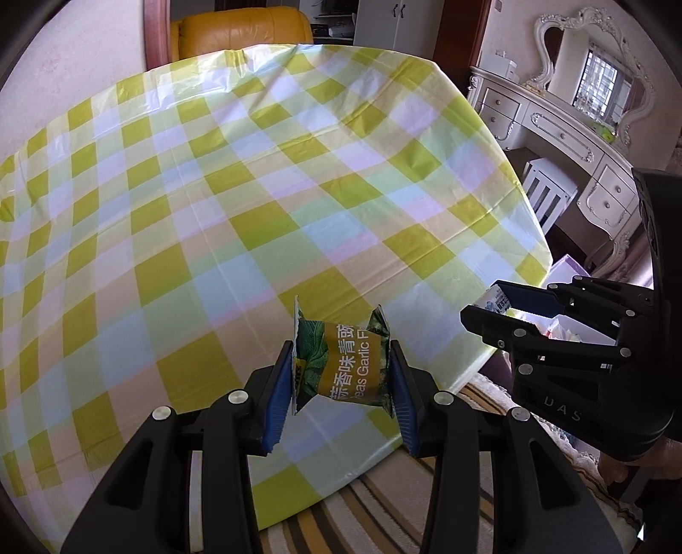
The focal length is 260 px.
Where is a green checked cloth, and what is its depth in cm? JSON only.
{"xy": [169, 216], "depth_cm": 24.8}
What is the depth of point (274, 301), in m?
0.201
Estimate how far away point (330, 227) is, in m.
0.255
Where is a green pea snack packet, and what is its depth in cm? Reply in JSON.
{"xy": [339, 362], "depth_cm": 10.3}
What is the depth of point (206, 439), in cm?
5.5
